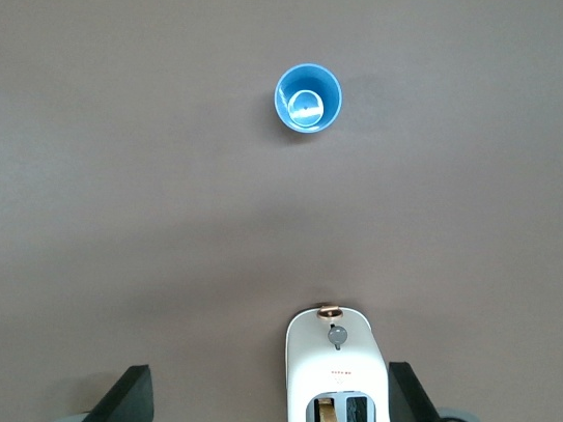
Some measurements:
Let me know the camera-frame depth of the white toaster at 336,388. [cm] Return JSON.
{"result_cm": 46.0}
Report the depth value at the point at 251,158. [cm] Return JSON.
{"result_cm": 61.5}
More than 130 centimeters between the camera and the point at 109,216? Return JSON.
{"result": false}
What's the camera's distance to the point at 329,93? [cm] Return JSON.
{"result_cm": 53.0}
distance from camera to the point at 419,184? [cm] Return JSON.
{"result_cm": 60.9}
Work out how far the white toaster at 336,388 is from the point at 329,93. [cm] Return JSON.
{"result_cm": 36.8}
